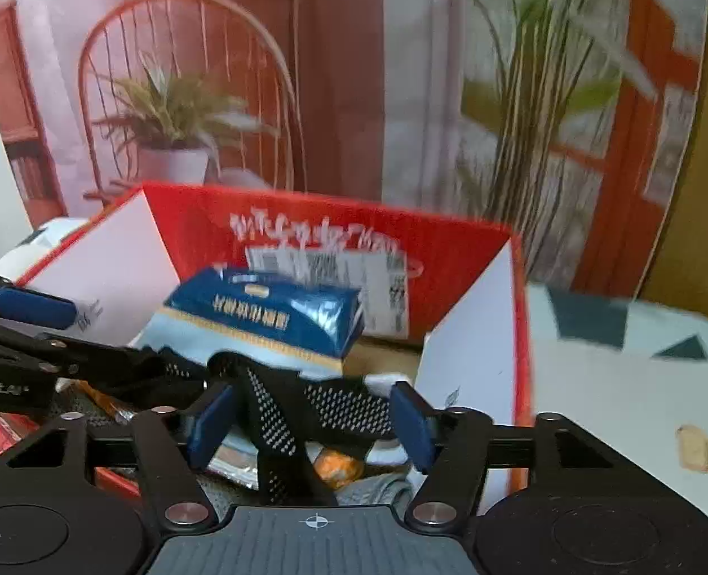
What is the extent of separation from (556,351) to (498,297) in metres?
0.165

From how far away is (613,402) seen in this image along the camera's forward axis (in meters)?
0.310

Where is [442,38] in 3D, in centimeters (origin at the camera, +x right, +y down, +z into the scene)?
(10.7, -28.5, 42.0)

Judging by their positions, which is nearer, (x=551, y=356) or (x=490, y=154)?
(x=551, y=356)

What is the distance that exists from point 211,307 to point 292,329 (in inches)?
2.59

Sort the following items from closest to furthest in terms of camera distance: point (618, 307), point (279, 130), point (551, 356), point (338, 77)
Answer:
point (551, 356) < point (618, 307) < point (338, 77) < point (279, 130)

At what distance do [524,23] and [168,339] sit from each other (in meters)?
0.475

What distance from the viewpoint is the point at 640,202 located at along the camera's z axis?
448 millimetres

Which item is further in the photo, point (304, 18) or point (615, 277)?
point (615, 277)

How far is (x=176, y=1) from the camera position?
0.450 metres

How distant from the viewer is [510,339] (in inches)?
8.00

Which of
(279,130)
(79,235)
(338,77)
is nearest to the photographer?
(79,235)

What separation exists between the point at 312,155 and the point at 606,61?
1.345 feet

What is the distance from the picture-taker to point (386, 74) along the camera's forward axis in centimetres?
46.7

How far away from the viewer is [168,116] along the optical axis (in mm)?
572

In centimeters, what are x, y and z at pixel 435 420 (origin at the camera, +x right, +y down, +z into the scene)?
(2.0, 3.2, 9.8)

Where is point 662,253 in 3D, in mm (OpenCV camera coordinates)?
(429, -48, 469)

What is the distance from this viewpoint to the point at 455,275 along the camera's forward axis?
300 millimetres

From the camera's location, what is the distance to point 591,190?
1.522 ft

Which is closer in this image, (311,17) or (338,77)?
(311,17)

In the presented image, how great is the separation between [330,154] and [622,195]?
0.397m

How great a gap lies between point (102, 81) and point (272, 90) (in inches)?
12.81

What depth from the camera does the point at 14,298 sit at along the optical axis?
170 millimetres
